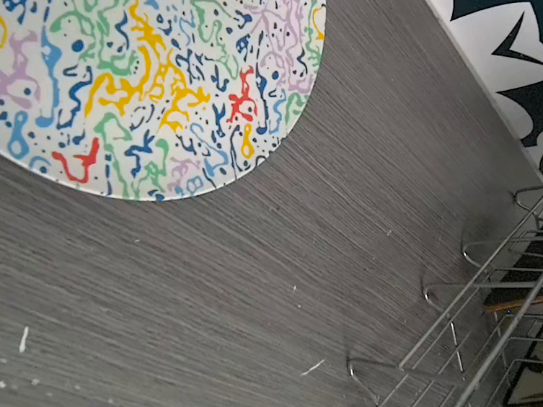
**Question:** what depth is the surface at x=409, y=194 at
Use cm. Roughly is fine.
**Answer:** 43

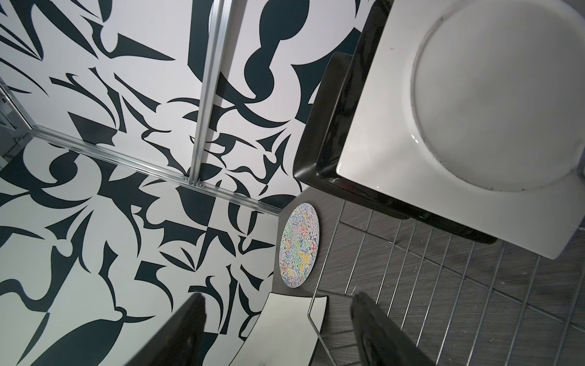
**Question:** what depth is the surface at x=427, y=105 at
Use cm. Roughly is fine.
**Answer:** 18

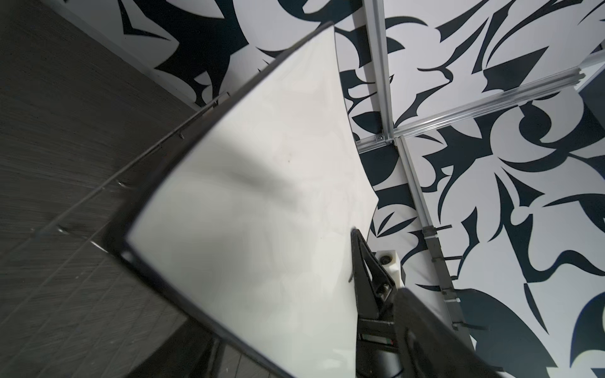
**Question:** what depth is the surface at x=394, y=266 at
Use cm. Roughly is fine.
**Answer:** 29

